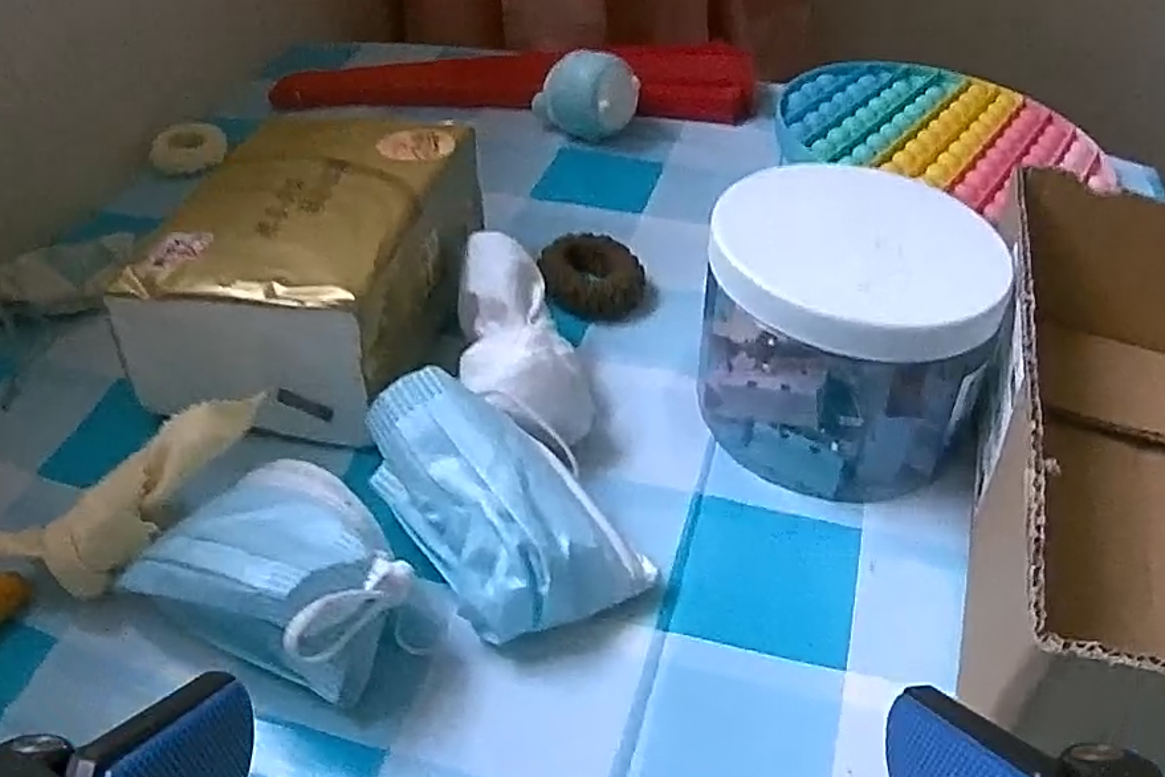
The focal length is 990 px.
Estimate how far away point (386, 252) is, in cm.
30.0
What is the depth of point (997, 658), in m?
0.210
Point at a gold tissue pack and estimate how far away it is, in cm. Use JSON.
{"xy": [301, 277], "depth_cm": 28.7}
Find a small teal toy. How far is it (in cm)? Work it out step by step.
Location: (589, 98)
Edges: (548, 73), (634, 116)
Size in the image = sqrt((634 - 548)**2 + (116 - 73)**2) = 96 px
Actual size ~ 4.8 cm
Depth = focal length * actual size / size in the image = 990 * 4.8 / 96 = 49.5 cm
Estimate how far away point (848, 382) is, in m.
0.275
